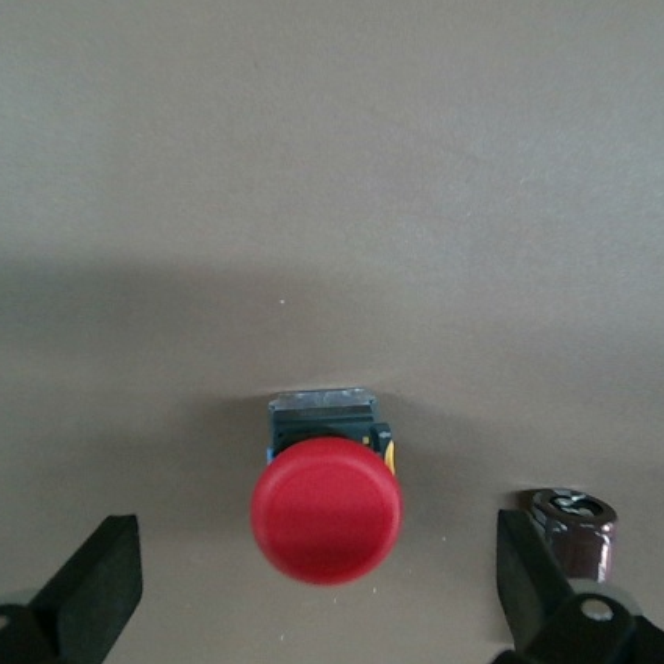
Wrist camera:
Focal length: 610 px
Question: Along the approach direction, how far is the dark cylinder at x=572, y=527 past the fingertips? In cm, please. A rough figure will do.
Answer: 4 cm.

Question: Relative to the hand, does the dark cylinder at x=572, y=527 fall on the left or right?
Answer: Right.

